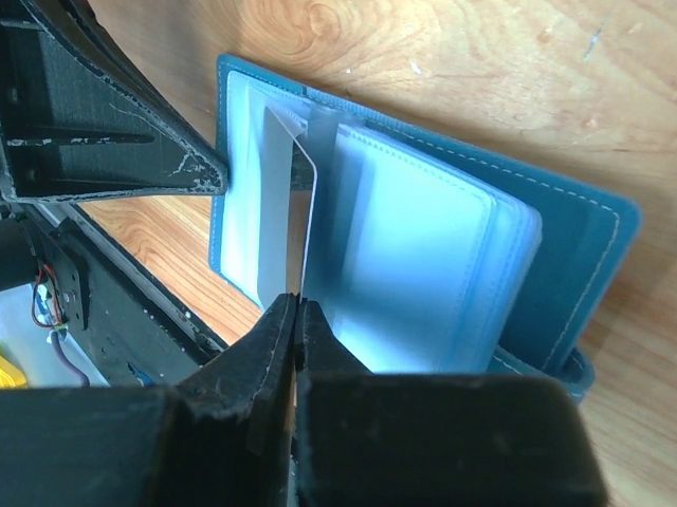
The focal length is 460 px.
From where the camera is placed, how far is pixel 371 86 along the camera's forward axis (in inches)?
5.69

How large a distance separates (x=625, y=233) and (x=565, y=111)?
3.2 cm

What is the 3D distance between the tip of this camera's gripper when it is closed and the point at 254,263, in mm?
47

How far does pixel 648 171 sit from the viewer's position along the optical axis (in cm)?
10.5

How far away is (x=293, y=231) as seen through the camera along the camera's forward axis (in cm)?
15.7

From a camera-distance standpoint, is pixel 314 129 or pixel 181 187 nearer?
pixel 314 129

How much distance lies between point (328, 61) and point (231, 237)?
0.287ft

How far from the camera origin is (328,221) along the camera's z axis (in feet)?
0.472

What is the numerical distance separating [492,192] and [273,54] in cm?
10.5

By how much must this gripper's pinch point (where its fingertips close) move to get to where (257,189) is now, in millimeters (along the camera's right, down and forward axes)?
(-18, -42, 27)

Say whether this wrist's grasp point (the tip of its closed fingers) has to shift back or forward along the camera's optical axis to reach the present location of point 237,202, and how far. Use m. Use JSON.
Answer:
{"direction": "forward", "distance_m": 0.043}

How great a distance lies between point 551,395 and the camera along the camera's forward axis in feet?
0.117

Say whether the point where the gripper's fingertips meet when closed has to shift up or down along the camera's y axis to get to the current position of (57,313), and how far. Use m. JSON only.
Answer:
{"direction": "down", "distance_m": 0.038}

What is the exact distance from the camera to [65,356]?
0.435 metres

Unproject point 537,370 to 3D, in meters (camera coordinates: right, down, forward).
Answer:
(0.052, 0.031, 0.122)

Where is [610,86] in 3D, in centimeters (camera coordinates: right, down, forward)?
(6.2, -3.8, 10.5)

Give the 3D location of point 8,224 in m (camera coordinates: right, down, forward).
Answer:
(-0.292, -0.026, 0.384)

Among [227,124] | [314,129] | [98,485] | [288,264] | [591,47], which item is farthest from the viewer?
[227,124]

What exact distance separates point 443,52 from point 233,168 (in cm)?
9.9

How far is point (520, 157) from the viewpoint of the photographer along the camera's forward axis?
0.122 m

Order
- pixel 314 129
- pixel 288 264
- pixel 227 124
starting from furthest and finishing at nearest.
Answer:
pixel 227 124 → pixel 288 264 → pixel 314 129

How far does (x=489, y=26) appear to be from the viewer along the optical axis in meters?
0.118

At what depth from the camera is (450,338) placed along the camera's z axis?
121mm

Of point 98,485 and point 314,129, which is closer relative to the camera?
point 98,485

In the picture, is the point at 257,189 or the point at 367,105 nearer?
the point at 367,105

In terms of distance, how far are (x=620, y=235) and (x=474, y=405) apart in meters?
0.093

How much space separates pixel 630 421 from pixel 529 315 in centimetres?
3.8
